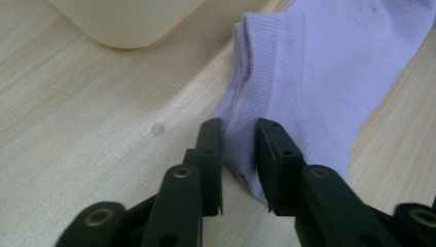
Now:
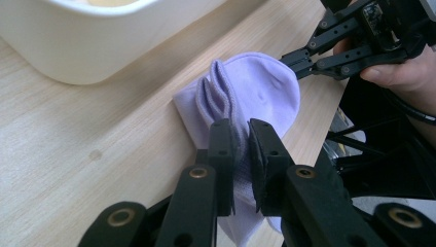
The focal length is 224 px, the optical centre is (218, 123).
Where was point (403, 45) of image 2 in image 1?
out of view
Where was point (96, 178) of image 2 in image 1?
[160, 156]
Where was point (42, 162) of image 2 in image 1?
[104, 138]
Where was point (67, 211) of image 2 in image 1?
[133, 193]
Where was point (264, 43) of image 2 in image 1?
out of view
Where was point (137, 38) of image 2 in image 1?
out of view
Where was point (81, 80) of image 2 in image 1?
[133, 41]
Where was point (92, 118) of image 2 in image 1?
[150, 87]
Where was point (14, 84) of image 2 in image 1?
[72, 57]
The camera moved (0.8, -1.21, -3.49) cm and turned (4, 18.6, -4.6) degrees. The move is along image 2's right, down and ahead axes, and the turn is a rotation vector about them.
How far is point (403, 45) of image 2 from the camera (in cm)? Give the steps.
In image 1: out of view, so can't triangulate
Estimated depth ≈ 18.8 cm
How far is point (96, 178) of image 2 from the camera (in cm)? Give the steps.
In image 1: (160, 156)
Lens distortion: small
With the camera's turn undone = (160, 156) rotated by (-4, -18.6, 4.6) degrees = (67, 170)
Parallax in x = 67 - 96 = -29 px
Pixels from centre = 67 - 218 = -151 px
Depth = (focal length · move right - pixels from centre · move ahead) / parallax = (224 · 0.8 - (-151) · (-3.49)) / (-29) = (179.2 - 526.99) / (-29) = -347.79 / (-29) = 12.0 cm
